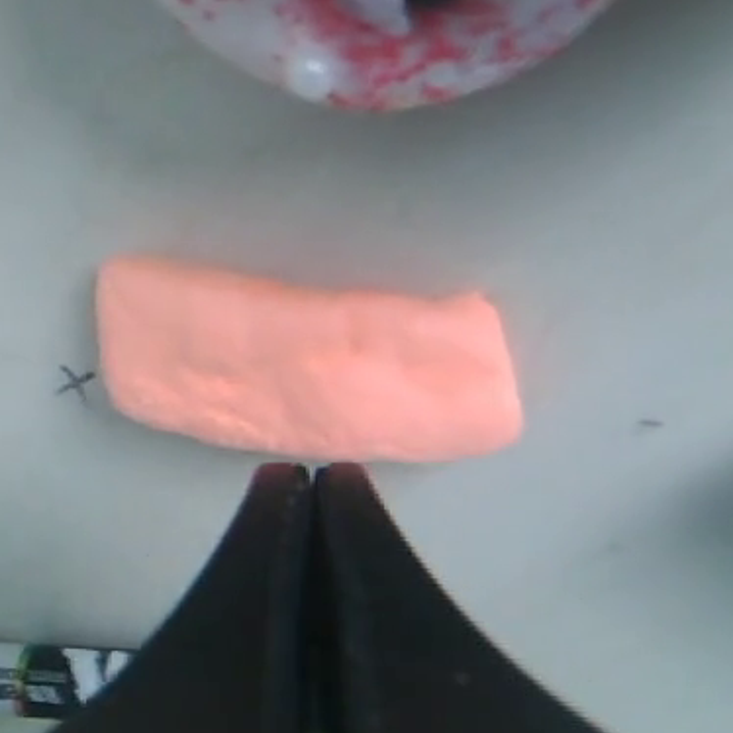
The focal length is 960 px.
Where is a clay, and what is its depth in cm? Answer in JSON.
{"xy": [306, 375], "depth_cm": 16.6}
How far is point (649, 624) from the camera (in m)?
0.195
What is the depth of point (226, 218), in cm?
17.1
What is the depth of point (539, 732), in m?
0.066
